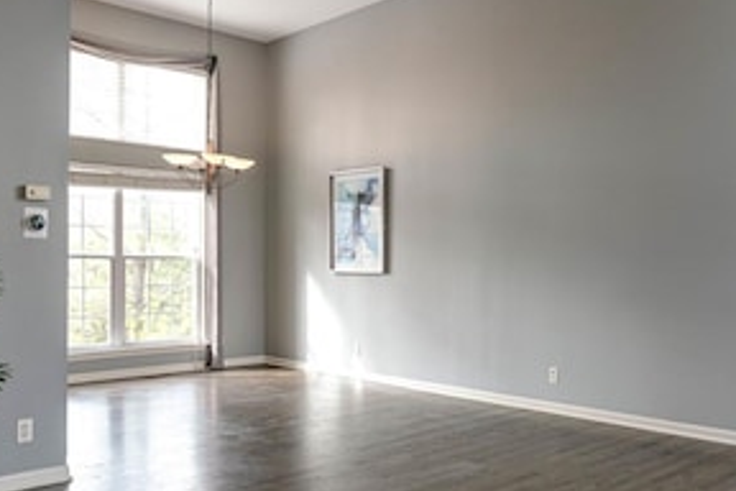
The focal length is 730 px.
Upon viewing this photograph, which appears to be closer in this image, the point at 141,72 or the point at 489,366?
the point at 489,366

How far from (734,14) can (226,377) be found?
18.5 ft

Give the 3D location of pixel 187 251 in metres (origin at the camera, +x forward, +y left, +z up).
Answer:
(8.14, 1.95, -0.08)

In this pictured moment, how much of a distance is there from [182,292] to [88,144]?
1.82m

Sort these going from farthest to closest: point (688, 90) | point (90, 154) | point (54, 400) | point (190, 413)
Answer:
point (90, 154), point (190, 413), point (688, 90), point (54, 400)

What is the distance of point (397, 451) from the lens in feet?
14.9

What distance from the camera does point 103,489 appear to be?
3841 millimetres

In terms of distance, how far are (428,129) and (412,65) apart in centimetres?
67

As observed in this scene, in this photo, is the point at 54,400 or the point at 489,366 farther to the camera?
the point at 489,366

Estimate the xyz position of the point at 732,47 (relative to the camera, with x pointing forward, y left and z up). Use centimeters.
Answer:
(465, -239, 129)

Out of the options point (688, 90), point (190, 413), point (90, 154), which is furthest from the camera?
point (90, 154)

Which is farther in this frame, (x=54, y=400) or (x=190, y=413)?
(x=190, y=413)

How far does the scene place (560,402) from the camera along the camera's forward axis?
559 centimetres

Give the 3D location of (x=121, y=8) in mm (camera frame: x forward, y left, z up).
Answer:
(7681, 2493, 2408)

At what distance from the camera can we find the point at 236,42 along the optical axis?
336 inches

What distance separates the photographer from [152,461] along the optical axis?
4391mm

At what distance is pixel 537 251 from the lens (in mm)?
5819

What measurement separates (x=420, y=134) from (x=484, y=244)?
52.1 inches

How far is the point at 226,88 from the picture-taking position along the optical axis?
27.7 ft

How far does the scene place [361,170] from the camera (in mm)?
7494

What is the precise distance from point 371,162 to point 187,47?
2491 millimetres

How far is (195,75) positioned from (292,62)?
1.08 m

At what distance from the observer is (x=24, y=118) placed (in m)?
3.93
